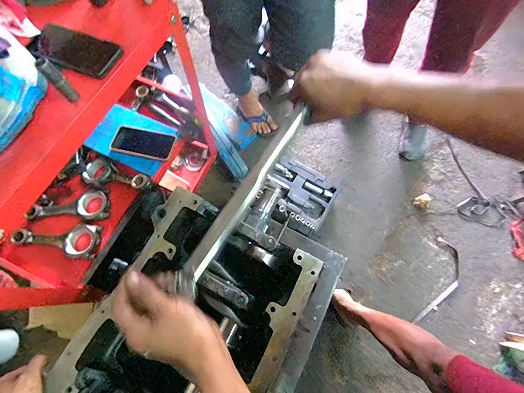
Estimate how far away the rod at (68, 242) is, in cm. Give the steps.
Edge pixels: (10, 240), (101, 240)
True size ≈ 22.9 cm
Apparent size = 101 - 10 = 91 px
Focal length ≈ 260 px
Depth = focal length × true size / apparent size = 260 × 22.9 / 91 = 65.4 cm
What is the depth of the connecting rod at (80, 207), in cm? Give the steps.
Edge pixels: (31, 208), (110, 208)
True size ≈ 21.1 cm
Apparent size = 110 - 31 = 79 px
Depth = focal length × true size / apparent size = 260 × 21.1 / 79 = 69.4 cm
